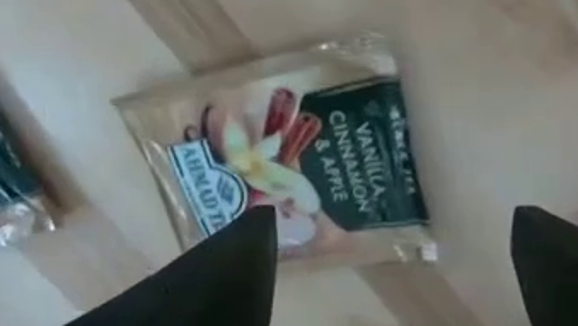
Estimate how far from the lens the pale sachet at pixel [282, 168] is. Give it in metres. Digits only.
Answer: 0.157
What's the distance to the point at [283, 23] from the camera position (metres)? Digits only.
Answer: 0.140
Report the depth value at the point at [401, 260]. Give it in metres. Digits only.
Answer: 0.162
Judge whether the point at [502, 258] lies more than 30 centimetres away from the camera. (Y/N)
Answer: N
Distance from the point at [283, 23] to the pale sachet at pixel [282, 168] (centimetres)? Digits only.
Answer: 4.1
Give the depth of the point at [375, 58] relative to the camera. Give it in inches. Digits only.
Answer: 5.5
